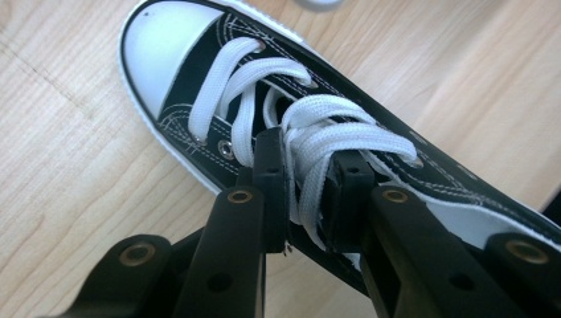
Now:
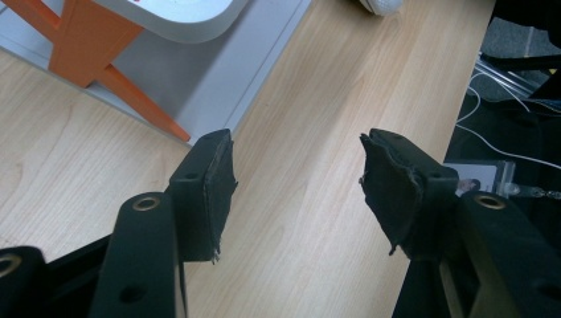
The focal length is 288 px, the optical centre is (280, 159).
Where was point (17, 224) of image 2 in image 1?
[48, 50]
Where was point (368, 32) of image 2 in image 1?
out of view
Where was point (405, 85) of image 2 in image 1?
out of view
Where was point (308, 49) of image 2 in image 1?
out of view
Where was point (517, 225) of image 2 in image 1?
on the gripper
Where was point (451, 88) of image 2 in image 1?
out of view
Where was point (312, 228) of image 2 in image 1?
hidden
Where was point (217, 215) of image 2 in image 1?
on the gripper
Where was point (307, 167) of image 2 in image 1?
[442, 65]
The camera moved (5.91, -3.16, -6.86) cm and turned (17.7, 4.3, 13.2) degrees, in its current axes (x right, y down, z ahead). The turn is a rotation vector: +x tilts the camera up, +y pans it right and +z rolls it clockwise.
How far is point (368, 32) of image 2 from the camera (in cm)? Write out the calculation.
In image 1: out of view, so can't triangulate
Depth ~ 35.2 cm
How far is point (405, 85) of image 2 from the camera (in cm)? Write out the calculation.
In image 1: out of view, so can't triangulate
Depth ~ 33.8 cm
